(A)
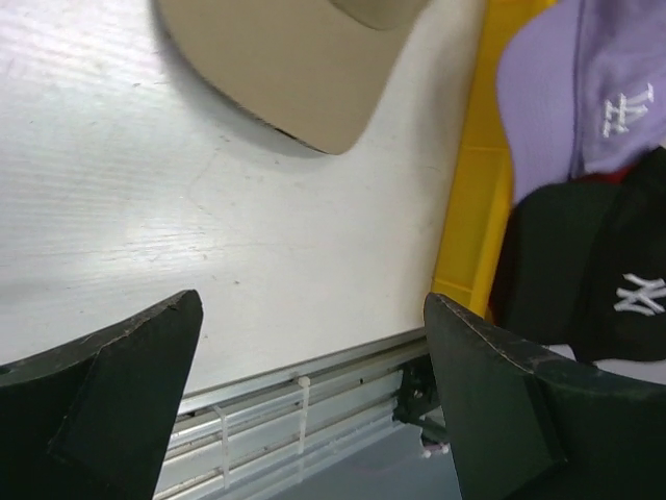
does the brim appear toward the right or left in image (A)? right
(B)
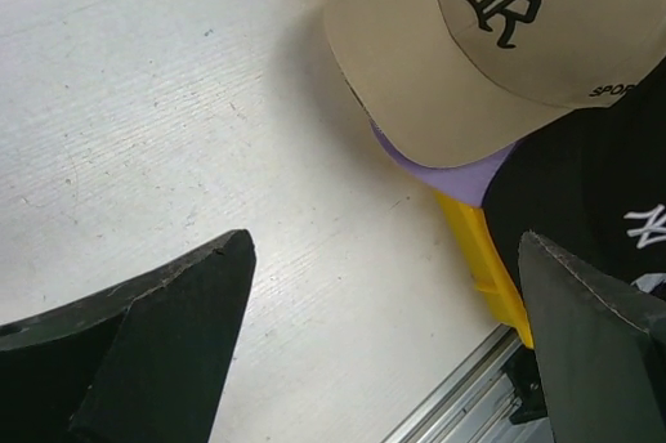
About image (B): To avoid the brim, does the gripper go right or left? left
